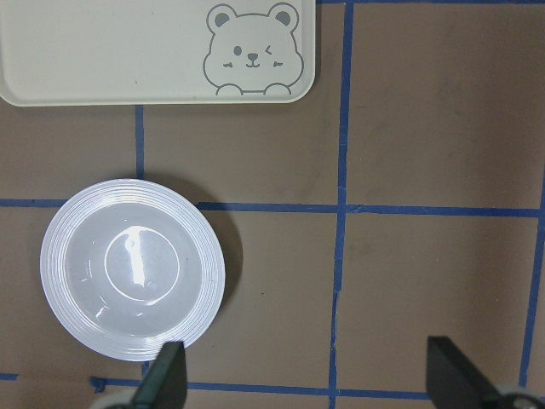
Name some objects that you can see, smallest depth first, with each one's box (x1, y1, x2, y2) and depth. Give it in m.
1. white bear tray: [0, 0, 316, 106]; 0.466 m
2. white plastic plate: [40, 180, 225, 361]; 0.497 m

